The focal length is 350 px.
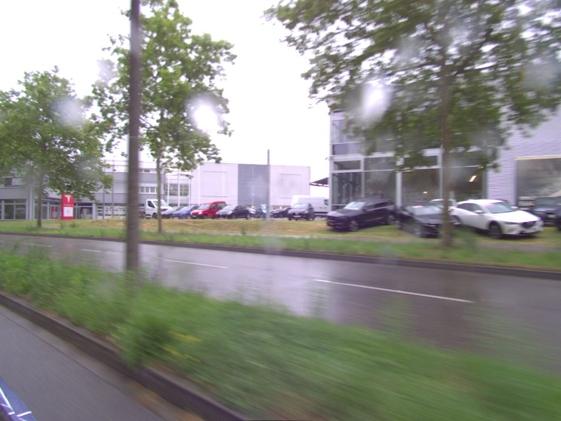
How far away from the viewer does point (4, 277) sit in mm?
6673

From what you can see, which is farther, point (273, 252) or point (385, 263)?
point (273, 252)

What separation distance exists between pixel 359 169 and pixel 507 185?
9578 millimetres

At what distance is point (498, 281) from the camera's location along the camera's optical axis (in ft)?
27.2

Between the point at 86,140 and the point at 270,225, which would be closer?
the point at 270,225

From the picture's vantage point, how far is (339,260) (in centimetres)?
1079

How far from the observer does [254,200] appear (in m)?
65.6

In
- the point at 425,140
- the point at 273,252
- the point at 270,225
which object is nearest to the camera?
the point at 273,252

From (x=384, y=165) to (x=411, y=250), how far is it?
54.4 feet

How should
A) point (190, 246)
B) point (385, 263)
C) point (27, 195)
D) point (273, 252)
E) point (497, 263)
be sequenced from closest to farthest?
point (497, 263) < point (385, 263) < point (273, 252) < point (190, 246) < point (27, 195)

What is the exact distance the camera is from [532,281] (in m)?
7.73

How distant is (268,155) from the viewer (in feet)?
87.5

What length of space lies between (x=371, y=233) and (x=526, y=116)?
366 inches

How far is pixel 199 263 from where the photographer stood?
10774mm

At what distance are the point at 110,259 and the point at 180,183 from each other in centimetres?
5528

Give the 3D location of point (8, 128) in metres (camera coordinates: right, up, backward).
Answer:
(-19.31, 5.61, -24.41)

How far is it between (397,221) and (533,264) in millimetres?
11318

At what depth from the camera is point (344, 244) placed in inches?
517

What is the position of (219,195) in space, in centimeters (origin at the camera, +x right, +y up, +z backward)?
(-1121, 257, -6411)

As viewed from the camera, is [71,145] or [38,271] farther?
[71,145]

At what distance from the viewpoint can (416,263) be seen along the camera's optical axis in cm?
944

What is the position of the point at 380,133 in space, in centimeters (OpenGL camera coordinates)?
(455, 338, -1597)

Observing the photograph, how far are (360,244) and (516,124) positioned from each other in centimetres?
713
